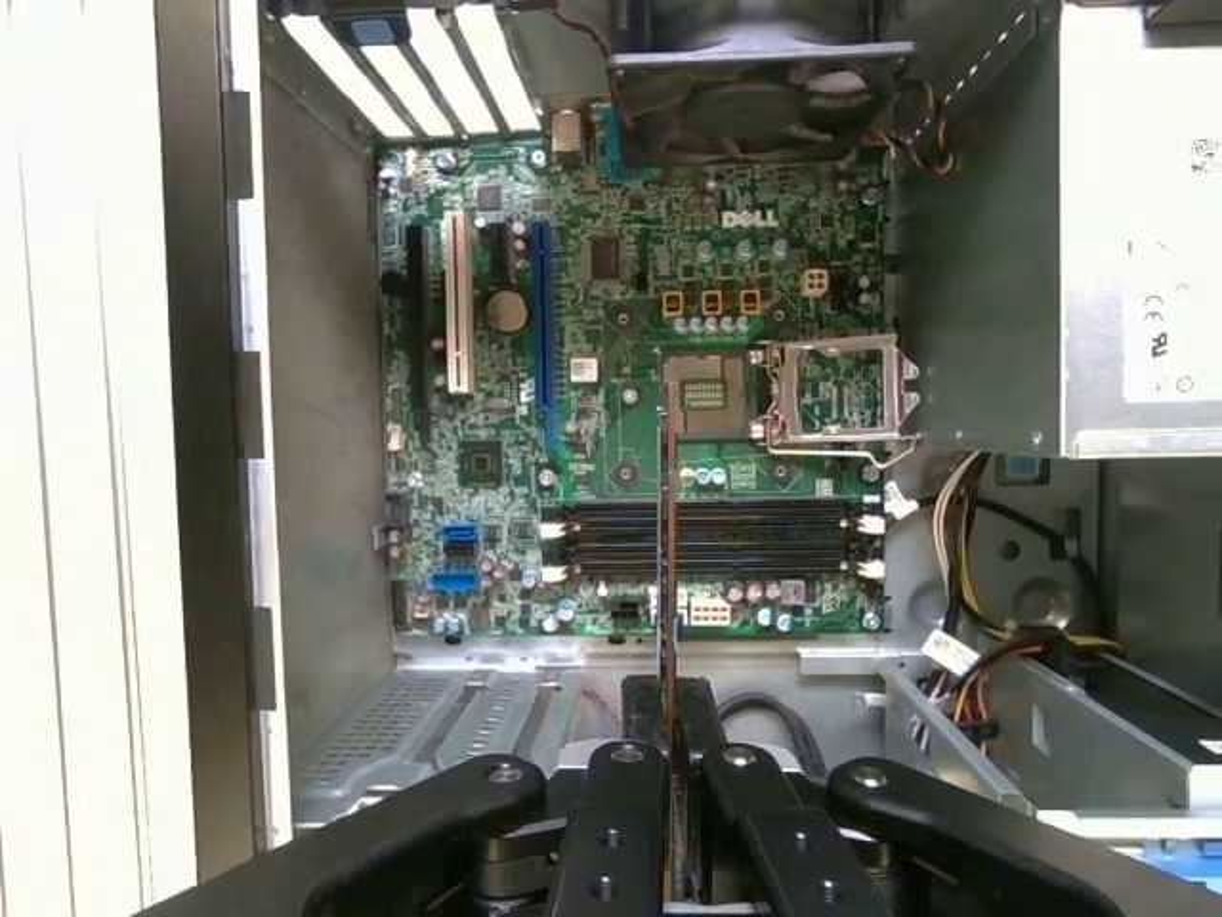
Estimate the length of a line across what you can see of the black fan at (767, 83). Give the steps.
True size ≈ 8.7 cm
Edges: (617, 83), (894, 83)
Size in pixels = 894 − 617 = 277 px
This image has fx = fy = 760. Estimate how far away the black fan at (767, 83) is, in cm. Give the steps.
Depth = focal length × true size ÷ size in pixels = 760 × 8.7 ÷ 277 = 23.9 cm
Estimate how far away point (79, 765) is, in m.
0.408
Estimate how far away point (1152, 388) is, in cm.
21.7
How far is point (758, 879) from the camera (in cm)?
8.2
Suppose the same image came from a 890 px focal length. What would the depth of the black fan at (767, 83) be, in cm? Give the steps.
Depth = focal length × true size ÷ size in pixels = 890 × 8.7 ÷ 277 = 28.0 cm
